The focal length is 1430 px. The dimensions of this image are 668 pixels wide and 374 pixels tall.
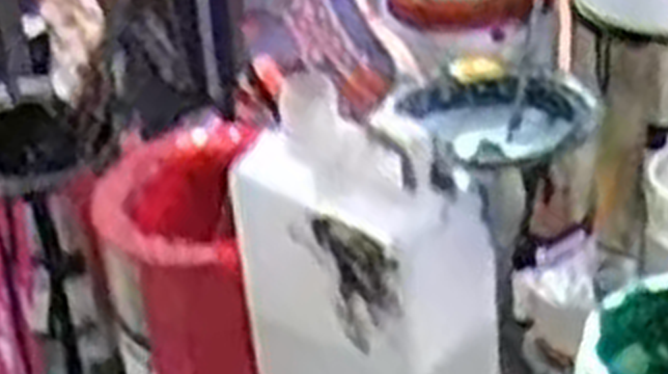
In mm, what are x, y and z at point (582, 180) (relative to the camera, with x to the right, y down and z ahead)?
(122, -3, 700)

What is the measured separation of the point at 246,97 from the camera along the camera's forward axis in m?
0.758

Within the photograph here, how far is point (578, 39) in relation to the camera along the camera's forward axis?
79.5 centimetres

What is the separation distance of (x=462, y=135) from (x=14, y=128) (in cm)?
23.7

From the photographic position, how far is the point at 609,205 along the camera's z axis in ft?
2.729

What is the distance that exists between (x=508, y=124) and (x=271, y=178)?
0.673ft

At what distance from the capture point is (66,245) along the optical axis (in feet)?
2.435

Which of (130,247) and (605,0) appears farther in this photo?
(605,0)

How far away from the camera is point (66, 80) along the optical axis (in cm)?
78.6

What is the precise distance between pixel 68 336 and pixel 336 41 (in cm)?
21.1

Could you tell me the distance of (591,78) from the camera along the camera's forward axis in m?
0.799

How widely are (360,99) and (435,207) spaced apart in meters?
0.239

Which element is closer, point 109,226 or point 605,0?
point 109,226

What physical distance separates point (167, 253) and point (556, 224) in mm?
189

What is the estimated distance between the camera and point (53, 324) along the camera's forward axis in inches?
30.23

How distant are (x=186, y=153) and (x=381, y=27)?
153mm

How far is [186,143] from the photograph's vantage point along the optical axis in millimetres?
698

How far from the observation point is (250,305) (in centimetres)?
62.2

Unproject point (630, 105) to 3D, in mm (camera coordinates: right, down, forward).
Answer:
(165, -46, 789)

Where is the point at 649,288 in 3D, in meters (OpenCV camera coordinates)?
(0.131, 0.042, 0.591)
